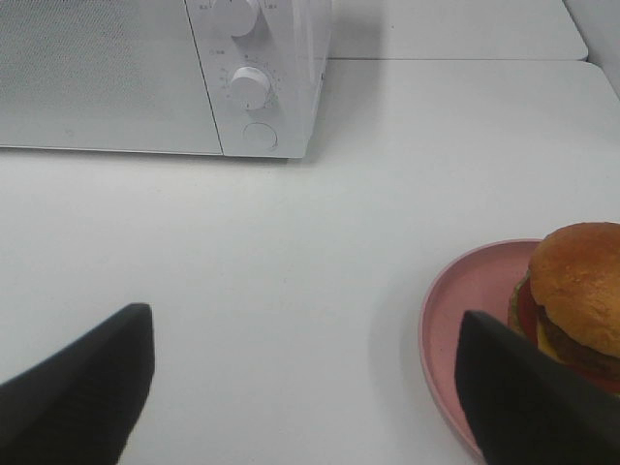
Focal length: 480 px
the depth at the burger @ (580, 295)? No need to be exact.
0.25 metres
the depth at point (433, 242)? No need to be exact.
0.44 metres
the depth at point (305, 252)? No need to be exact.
0.45 metres
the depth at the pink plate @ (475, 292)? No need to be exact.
0.39 metres
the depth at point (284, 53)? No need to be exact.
0.44 metres
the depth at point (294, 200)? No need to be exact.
0.50 metres
